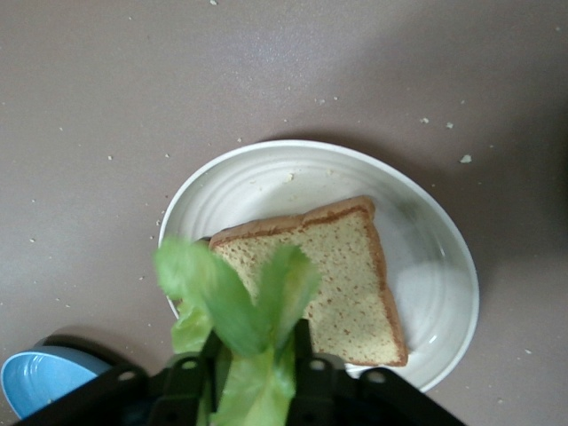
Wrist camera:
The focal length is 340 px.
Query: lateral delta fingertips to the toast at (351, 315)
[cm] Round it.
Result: Roughly 5cm right.
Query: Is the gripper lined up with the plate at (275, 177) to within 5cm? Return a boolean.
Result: false
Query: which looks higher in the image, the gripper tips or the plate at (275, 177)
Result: The plate at (275, 177) is higher in the image.
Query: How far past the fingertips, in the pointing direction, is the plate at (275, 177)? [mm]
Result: Something like 51mm.
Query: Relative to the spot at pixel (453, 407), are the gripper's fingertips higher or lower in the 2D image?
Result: In the 2D image, the gripper's fingertips appear higher than the spot at pixel (453, 407).
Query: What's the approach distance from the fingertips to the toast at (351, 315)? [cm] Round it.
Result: Looks like 5cm.
